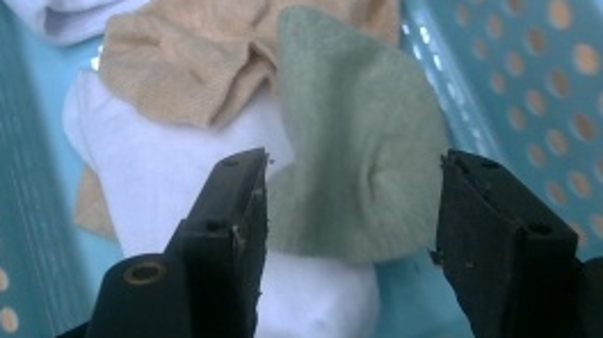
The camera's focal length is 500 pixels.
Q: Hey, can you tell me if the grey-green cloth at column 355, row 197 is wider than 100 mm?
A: nope
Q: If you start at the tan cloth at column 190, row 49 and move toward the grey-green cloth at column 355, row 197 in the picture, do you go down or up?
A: down
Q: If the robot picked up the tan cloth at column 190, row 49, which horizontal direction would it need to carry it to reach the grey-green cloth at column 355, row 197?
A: right
